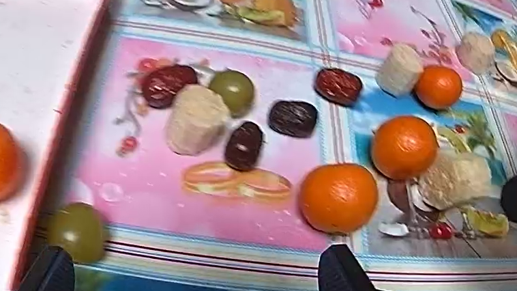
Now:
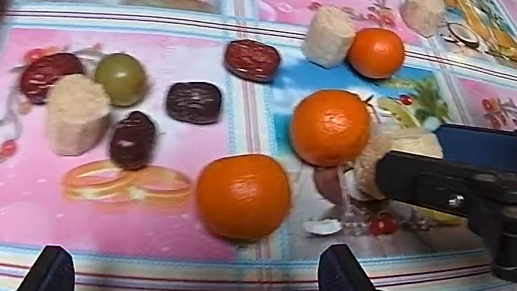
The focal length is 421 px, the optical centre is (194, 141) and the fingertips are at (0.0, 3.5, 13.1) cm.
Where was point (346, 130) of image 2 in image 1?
[418, 150]
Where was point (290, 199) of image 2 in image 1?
[375, 203]
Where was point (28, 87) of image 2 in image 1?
[150, 91]
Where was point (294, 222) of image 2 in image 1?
[372, 223]
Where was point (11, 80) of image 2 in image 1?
[128, 84]
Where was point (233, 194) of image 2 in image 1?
[336, 195]
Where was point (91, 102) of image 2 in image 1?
[214, 109]
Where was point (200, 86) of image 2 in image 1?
[301, 105]
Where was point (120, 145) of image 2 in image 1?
[237, 148]
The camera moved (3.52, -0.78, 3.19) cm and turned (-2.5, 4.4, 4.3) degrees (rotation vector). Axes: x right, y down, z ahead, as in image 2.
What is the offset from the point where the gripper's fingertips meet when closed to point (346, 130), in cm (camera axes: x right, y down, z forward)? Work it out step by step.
Same point in image 1: (418, 150)
Lens distortion: too large to triangulate
Estimated depth ≈ 16.9 cm
Right of the camera ≈ 6.4 cm
Down from the camera ≈ -0.4 cm
Offset = (right, down, depth) - fingertips = (6.4, -0.4, 16.9) - (0.0, 3.5, 13.1) = (6.4, -3.9, 3.8) cm
Between the fingers? no
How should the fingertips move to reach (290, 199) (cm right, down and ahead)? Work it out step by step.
Same point in image 1: (375, 203)
Lens distortion: too large to triangulate
Estimated depth ≈ 15.5 cm
Right of the camera = (x - centre x) × depth / focal length = (290 - 194) × 15.5 / 421 = 3.5 cm
Down from the camera = (y - centre y) × depth / focal length = (199 - 141) × 15.5 / 421 = 2.1 cm
Offset = (right, down, depth) - fingertips = (3.5, 2.1, 15.5) - (0.0, 3.5, 13.1) = (3.5, -1.4, 2.4) cm
Between the fingers? no
